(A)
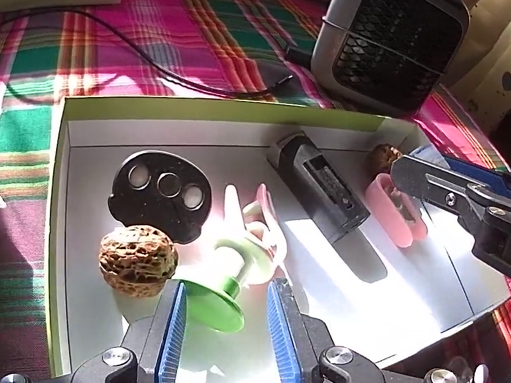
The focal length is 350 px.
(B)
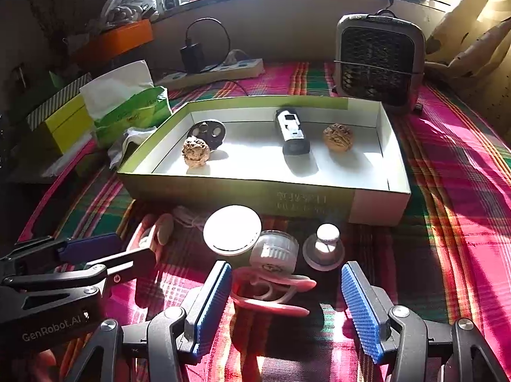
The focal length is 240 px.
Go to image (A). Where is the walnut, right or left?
left

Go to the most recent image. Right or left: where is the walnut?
right

